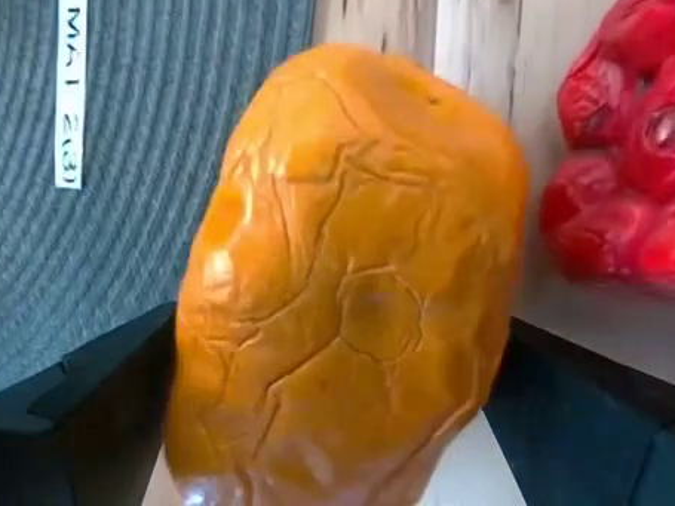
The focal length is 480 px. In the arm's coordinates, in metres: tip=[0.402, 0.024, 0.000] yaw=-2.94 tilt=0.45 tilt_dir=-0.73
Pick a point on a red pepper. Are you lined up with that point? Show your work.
Red pepper: at (659, 134)
Going straight down, the gripper lands at: (335, 327)
Gap right in the picture ≈ 0.054 m
Gap up in the picture ≈ 0.035 m
Picture right, in the arm's axes = (cos(yaw), sin(yaw)) = (cos(-2.94), sin(-2.94)) = (-0.980, -0.200)
Picture up, in the arm's axes = (-sin(yaw), cos(yaw)) = (0.200, -0.980)
Move = gap right × picture right + gap up × picture up = 0.054 × (-0.980, -0.200) + 0.035 × (0.200, -0.980) = (-0.046, -0.045) m
Goal = tip + move = (0.402, 0.024) + (-0.046, -0.045) = (0.356, -0.021) m
Distance to move = √((-0.046)² + (-0.045)²) = 0.064 m
Lined up (within 0.02 m)? 0.064 ≥ 0.02, so no
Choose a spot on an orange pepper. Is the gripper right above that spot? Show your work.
Orange pepper: at (347, 254)
Going straight down, the gripper lands at: (335, 327)
Gap right in the picture ≈ 0.010 m
Gap up in the picture ≈ 0.017 m
Picture right, in the arm's axes = (cos(yaw), sin(yaw)) = (cos(-2.94), sin(-2.94)) = (-0.980, -0.200)
Picture up, in the arm's axes = (-sin(yaw), cos(yaw)) = (0.200, -0.980)
Move = gap right × picture right + gap up × picture up = 0.010 × (-0.980, -0.200) + 0.017 × (0.200, -0.980) = (-0.006, -0.019) m
Goal = tip + move = (0.402, 0.024) + (-0.006, -0.019) = (0.396, 0.005) m
Distance to move = √((-0.006)² + (-0.019)²) = 0.01992 m
Lined up (within 0.02 m)? 0.01992 < 0.02, so yes
